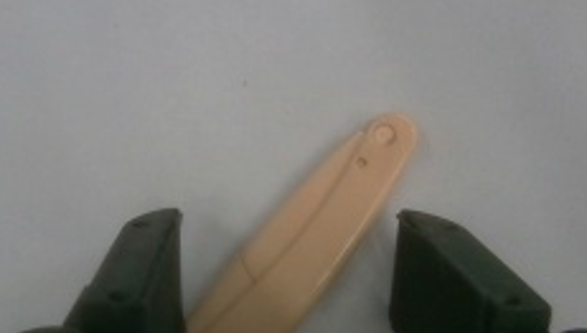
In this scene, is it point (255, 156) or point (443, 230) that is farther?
point (255, 156)

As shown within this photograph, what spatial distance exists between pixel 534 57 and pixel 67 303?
0.359 ft

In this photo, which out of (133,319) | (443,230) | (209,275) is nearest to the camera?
(133,319)

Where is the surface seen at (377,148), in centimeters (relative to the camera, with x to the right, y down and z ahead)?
(1.6, -0.3, 11.3)

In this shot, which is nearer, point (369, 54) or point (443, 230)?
point (443, 230)

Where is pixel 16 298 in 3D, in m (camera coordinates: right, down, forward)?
(-0.057, 0.027, 0.106)

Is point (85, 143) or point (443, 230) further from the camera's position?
point (85, 143)

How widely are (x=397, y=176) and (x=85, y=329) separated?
6.8cm

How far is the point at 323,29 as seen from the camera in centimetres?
12.1

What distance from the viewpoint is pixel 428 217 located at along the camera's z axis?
0.094 m

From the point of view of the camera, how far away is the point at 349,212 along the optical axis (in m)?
0.109

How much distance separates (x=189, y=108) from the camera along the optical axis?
0.116 m

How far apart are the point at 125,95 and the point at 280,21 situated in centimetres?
3.7

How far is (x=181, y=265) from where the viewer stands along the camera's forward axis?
0.110 metres

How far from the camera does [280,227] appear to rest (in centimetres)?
10.8

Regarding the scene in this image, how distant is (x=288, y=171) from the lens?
0.376ft

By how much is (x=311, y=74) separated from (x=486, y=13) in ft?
0.129

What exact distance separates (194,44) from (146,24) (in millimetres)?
12

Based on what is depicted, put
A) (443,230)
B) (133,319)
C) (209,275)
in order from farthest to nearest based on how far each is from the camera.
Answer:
(209,275) → (443,230) → (133,319)

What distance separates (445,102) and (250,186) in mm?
44

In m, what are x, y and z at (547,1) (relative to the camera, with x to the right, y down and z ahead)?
(0.053, -0.034, 0.125)

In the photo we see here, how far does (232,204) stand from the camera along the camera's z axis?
0.113 m

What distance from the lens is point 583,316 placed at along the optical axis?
112mm
